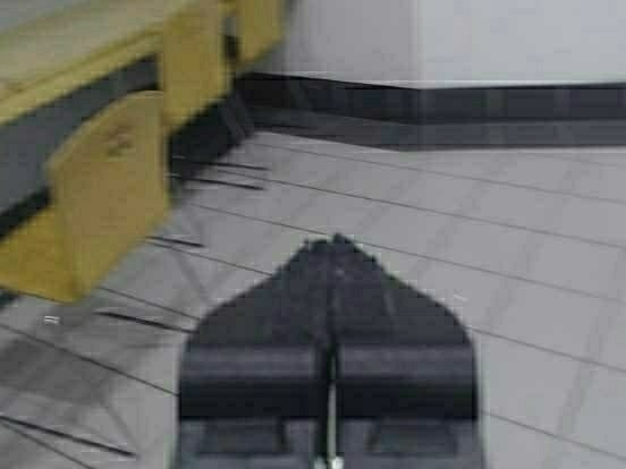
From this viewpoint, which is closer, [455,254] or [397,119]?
[455,254]

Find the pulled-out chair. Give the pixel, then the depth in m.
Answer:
(104,195), 1.556 m

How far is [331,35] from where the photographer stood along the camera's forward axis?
3.040 m

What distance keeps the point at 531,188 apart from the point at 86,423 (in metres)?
1.610

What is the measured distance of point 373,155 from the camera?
9.513 ft

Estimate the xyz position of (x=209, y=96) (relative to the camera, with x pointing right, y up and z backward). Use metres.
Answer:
(-0.343, 0.458, -2.449)

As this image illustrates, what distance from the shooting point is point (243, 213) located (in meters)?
2.634

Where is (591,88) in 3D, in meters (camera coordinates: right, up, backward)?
(1.106, 0.581, -2.843)

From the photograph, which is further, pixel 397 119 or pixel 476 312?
pixel 397 119

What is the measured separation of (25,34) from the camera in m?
2.382

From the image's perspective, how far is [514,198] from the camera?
8.128ft

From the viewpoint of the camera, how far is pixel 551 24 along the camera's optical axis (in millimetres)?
2744

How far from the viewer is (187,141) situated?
312.6 centimetres

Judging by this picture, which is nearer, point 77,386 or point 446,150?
point 77,386

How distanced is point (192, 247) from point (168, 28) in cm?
72.7

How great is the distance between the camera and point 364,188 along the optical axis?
2.681 meters

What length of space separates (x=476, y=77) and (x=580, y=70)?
0.403m

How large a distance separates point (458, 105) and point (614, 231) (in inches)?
38.28
